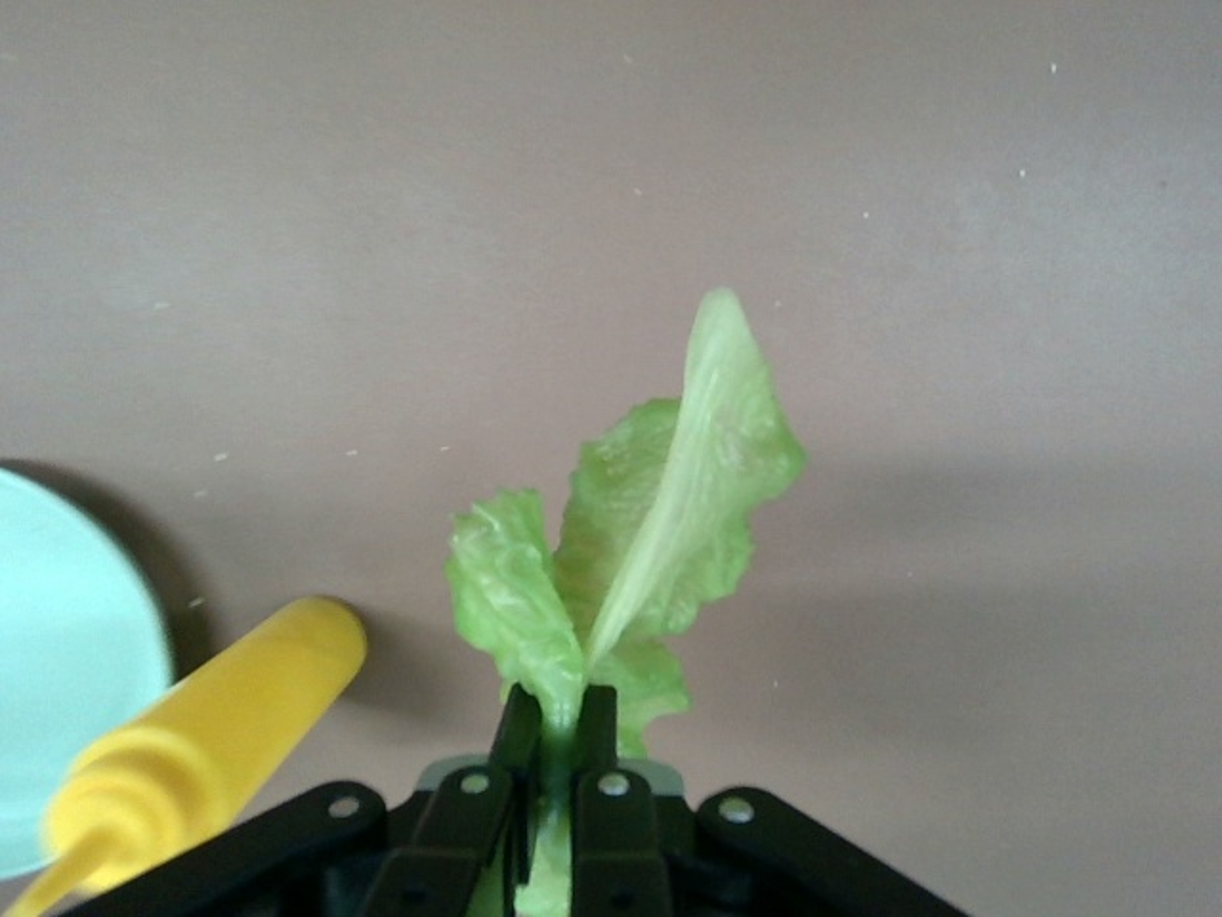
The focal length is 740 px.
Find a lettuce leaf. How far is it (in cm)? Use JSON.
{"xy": [655, 535], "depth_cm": 15.2}
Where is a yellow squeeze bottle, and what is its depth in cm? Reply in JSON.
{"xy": [163, 782], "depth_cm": 21.0}
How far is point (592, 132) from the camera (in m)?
0.323
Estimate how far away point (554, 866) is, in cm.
14.7
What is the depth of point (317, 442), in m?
0.340
